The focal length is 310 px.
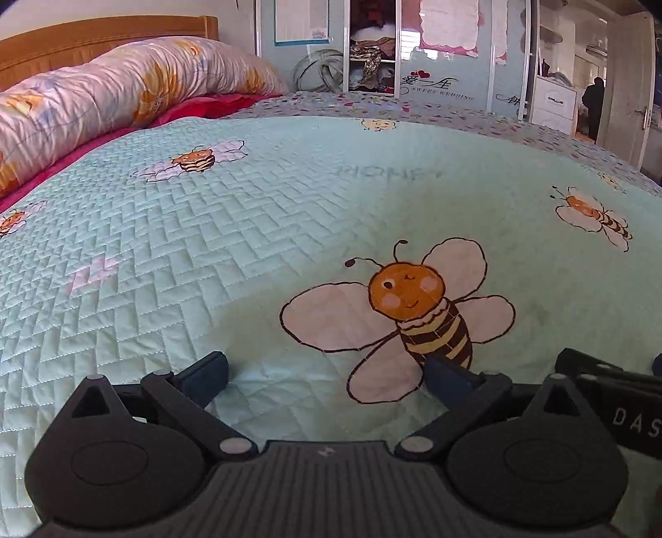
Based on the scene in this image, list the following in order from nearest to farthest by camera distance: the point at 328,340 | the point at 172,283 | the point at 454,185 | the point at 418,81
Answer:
the point at 328,340 → the point at 172,283 → the point at 454,185 → the point at 418,81

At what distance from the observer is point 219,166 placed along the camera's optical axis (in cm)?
35.1

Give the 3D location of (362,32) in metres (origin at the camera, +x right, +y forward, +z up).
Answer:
(0.260, 1.659, 1.784)

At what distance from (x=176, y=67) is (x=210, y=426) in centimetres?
88.9

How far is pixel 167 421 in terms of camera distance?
0.237 feet

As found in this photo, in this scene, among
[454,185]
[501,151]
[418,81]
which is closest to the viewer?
[454,185]

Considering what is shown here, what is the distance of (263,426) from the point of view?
0.108 meters

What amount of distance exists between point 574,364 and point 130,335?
0.227 metres

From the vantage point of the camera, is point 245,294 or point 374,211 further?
point 374,211

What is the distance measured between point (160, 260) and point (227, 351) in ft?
0.340

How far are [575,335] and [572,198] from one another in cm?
30.3

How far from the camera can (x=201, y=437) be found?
0.062 meters

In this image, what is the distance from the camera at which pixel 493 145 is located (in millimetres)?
500

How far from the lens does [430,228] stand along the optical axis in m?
0.226

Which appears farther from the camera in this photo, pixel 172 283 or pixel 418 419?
pixel 172 283

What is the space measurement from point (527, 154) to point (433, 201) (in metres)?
0.432

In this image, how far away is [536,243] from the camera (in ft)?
0.705

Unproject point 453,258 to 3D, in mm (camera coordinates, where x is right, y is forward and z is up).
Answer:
(85, 195, 16)

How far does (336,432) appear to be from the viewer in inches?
4.24

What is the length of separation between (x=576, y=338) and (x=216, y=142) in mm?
538

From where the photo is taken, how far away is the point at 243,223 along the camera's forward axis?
23.0 centimetres

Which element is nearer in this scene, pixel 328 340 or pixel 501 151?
pixel 328 340

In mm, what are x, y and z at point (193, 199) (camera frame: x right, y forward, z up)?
(-129, 273, 80)
